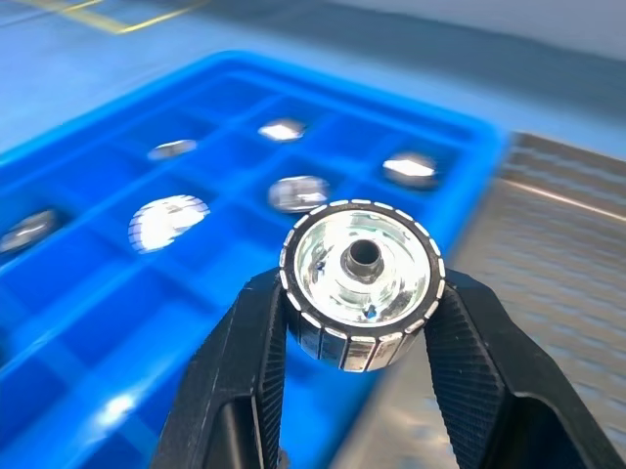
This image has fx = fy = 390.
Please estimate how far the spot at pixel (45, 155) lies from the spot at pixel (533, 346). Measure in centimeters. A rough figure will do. Looks like 25 centimeters.
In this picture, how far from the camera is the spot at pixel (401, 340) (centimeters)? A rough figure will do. The spot at pixel (401, 340) sits about 8 centimeters away.
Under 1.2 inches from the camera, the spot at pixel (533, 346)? no
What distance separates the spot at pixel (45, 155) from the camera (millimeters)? The spot at pixel (45, 155) sits about 220 millimeters away.
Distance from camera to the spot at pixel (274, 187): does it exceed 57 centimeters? no
